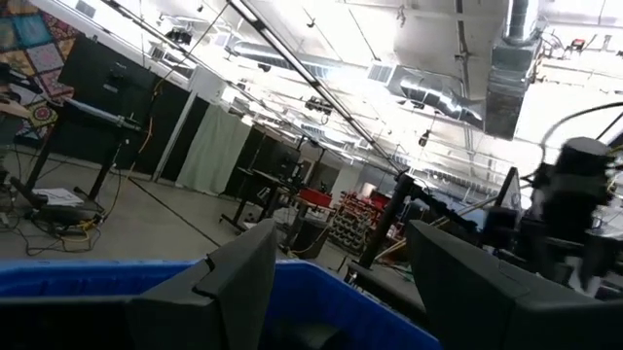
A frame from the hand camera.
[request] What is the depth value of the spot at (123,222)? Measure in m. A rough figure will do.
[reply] roughly 3.21 m
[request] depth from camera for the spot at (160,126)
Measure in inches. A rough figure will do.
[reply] roughly 193 in
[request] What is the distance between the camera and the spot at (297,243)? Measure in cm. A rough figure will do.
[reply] roughly 467 cm
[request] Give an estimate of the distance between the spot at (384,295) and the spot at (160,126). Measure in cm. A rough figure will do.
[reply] roughly 480 cm
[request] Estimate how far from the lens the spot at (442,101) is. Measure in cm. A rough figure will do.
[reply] roughly 350 cm
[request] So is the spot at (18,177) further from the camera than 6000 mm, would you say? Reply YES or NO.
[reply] NO
